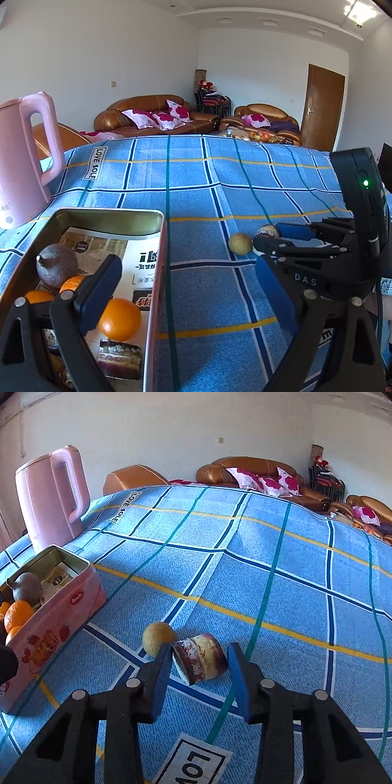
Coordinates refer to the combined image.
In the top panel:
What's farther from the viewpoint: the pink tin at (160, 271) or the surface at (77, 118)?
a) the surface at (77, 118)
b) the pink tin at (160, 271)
a
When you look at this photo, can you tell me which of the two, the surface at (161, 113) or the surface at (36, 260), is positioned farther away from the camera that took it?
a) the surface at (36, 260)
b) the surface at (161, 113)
b
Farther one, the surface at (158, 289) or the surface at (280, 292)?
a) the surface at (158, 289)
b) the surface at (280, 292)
a
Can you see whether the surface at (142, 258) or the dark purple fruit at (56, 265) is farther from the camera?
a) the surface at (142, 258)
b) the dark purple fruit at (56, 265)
a
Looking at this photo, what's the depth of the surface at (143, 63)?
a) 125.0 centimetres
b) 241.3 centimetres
b
